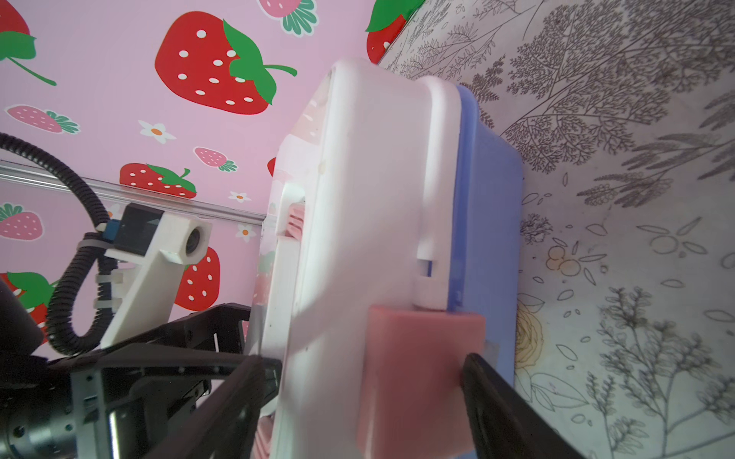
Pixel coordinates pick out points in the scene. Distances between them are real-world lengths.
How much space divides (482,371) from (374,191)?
0.068 metres

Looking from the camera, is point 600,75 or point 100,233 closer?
point 600,75

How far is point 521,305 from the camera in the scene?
0.159 metres

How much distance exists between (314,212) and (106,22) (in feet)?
1.598

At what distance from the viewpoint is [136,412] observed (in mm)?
130

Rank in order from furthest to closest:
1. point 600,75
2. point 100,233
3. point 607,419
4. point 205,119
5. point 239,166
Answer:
1. point 239,166
2. point 205,119
3. point 100,233
4. point 600,75
5. point 607,419

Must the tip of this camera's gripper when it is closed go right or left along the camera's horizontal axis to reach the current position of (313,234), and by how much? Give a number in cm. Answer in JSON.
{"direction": "left", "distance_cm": 1.8}

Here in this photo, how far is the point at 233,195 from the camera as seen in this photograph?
75.6 cm

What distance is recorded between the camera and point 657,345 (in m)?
0.112

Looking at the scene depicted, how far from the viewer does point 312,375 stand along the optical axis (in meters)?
0.092

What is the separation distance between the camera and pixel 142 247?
0.172 meters

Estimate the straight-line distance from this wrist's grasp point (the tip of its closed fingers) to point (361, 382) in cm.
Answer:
0.5

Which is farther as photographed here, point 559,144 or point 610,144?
point 559,144

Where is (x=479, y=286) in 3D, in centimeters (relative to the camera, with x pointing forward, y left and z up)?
(12.4, -5.5, -2.8)

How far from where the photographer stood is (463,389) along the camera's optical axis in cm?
9.5

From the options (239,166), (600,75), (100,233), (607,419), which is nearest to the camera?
(607,419)

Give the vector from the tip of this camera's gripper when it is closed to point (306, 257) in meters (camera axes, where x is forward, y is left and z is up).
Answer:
(0.005, 0.021, 0.038)

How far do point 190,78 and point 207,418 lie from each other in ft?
1.698

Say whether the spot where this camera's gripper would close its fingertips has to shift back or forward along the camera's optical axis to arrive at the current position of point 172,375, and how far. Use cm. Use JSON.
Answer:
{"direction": "forward", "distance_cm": 3.8}

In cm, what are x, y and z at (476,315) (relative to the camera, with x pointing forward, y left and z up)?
(10.2, -4.4, -3.4)

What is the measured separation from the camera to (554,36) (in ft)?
0.559

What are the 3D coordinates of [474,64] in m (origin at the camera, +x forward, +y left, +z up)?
(0.223, -0.096, 0.129)

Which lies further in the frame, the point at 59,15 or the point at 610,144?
the point at 59,15

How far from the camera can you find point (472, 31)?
231mm

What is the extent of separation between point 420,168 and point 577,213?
102 mm

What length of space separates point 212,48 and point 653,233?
1.691ft

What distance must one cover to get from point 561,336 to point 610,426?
0.038 meters
